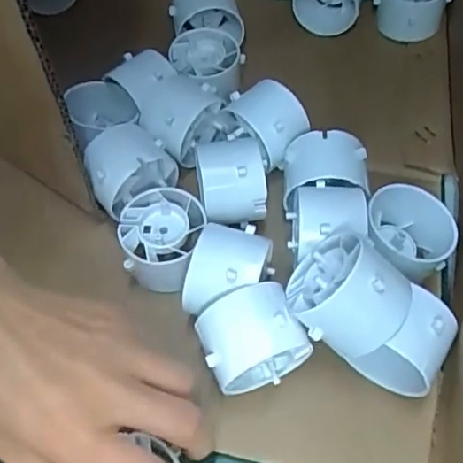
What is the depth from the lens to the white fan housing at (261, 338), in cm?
26.8
